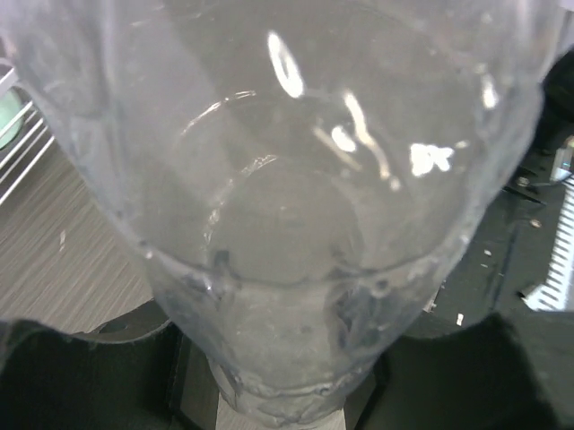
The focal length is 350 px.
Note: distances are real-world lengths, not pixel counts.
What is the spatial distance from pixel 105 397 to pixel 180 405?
0.028 m

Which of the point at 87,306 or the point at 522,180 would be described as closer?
the point at 87,306

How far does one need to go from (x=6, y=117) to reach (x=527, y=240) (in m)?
0.576

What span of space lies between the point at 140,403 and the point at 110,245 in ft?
1.152

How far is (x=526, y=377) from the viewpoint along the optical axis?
3.4 centimetres

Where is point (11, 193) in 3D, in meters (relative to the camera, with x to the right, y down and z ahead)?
(-0.308, -0.026, 0.387)

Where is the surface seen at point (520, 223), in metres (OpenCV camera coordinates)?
(0.276, 0.008, 0.413)

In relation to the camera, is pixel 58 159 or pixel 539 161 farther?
pixel 539 161

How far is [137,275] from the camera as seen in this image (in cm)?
36.1

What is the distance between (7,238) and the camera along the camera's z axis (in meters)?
0.367

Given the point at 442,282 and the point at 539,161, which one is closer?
the point at 442,282

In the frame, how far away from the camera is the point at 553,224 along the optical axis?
415mm

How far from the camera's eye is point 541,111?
0.417 metres

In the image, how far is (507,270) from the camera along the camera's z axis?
0.388 meters

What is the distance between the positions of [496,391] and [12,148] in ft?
1.540

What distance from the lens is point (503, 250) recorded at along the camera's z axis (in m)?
0.398

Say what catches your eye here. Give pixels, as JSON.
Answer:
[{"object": "plain clear bottle", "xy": [287, 179]}]

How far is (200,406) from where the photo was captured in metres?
0.094
